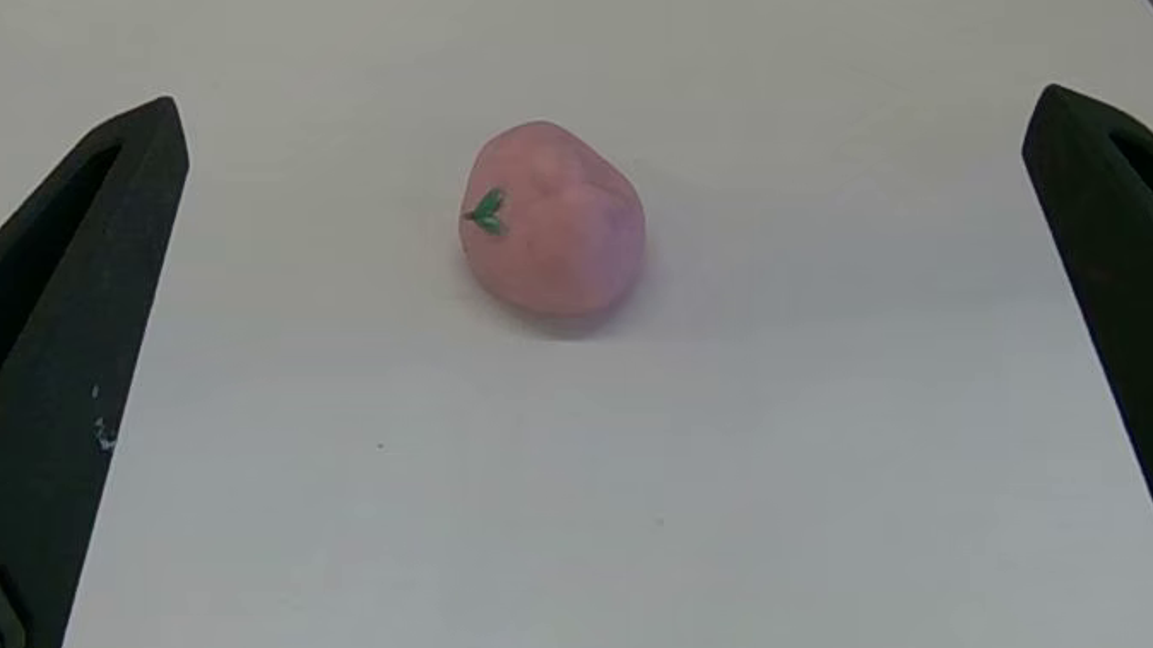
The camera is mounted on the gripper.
Q1. Quick one: is the toy peach seen at [548, 224] under 1 in wide? (yes/no)
A1. no

